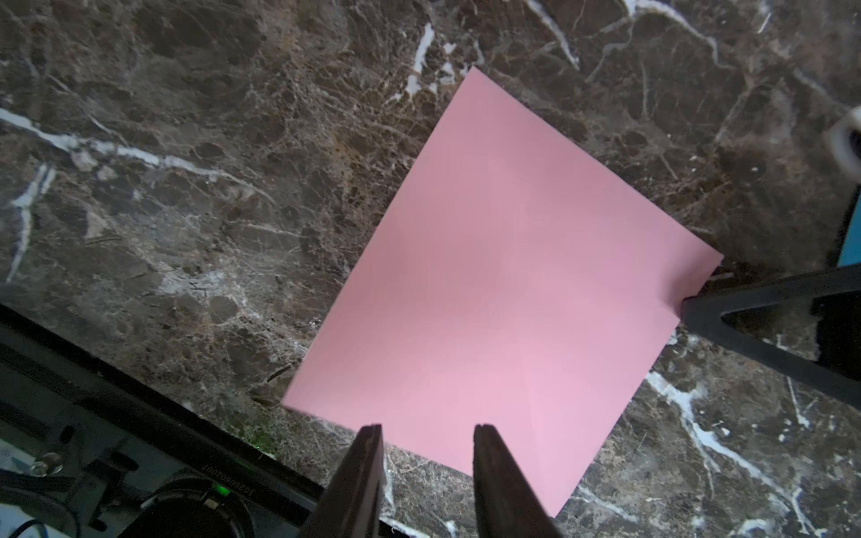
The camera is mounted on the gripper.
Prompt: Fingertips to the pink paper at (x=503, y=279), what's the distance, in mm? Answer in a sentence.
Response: The gap from the gripper tips to the pink paper at (x=503, y=279) is around 113 mm.

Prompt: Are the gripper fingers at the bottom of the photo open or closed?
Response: The gripper is open, with a gap between its two fingers.

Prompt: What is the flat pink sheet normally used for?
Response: Writing, drawing or folding crafts

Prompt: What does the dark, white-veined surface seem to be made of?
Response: It seems to be made of marble or a similar polished stone.

